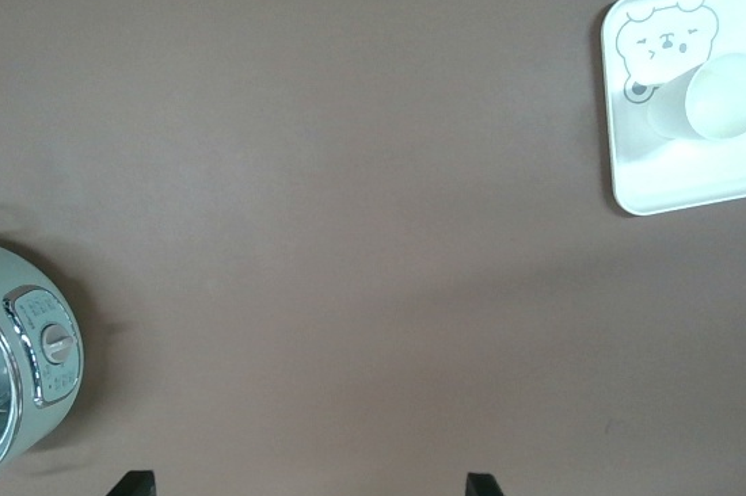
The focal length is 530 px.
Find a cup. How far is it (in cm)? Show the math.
Pixel: (726, 96)
Opposite edges: (695, 68), (730, 138)
Size in the image = √((730 − 695)² + (138 − 68)²) = 78 px
True size ≈ 7.0 cm
Distance from the camera = focal length × true size ÷ size in the image = 530 × 7.0 ÷ 78 = 47.6 cm
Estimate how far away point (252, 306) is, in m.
0.598
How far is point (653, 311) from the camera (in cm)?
59.6
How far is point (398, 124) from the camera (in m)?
0.556
